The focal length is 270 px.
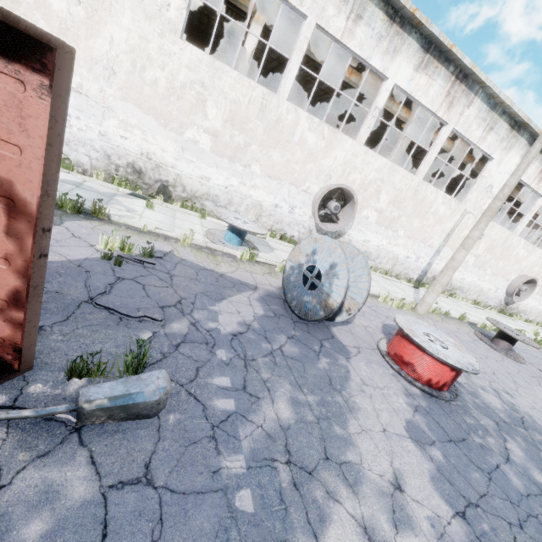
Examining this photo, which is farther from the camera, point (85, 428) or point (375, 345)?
point (375, 345)

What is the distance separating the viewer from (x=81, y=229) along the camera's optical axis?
6.10 meters

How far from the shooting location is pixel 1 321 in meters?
2.59

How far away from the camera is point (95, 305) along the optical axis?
428 centimetres

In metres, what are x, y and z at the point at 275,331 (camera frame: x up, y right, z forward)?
(-1.28, 0.10, 5.75)

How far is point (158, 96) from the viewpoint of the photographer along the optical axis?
9477 millimetres

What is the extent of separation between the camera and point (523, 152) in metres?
15.0

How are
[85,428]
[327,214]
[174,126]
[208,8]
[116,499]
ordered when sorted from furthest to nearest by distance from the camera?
1. [208,8]
2. [327,214]
3. [174,126]
4. [85,428]
5. [116,499]

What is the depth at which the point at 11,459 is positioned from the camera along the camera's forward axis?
7.49ft

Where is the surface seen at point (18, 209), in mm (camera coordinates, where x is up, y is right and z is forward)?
(500, -2061, 2209)

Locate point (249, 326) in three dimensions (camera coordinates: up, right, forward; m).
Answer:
(-1.13, -0.44, 5.51)

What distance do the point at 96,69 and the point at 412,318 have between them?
40.6ft

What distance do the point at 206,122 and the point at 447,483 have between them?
38.8 ft

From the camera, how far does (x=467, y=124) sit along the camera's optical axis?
1326 cm

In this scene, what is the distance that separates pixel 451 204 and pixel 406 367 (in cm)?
1284

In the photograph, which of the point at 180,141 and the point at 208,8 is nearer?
the point at 180,141

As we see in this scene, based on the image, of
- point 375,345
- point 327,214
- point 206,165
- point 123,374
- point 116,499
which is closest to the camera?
point 116,499

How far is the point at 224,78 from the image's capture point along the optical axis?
9750mm

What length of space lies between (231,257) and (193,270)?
1.99m

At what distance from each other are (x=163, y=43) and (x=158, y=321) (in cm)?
952

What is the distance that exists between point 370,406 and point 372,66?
1256 cm

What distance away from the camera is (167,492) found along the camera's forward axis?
252 cm
